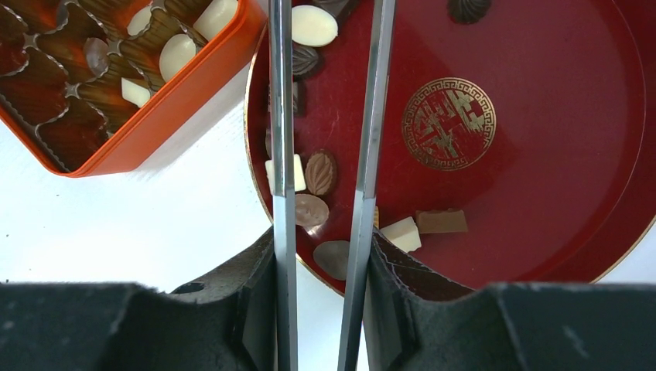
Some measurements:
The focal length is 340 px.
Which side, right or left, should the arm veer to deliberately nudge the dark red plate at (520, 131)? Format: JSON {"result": "right"}
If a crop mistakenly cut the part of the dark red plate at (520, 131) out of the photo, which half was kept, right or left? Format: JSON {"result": "left"}
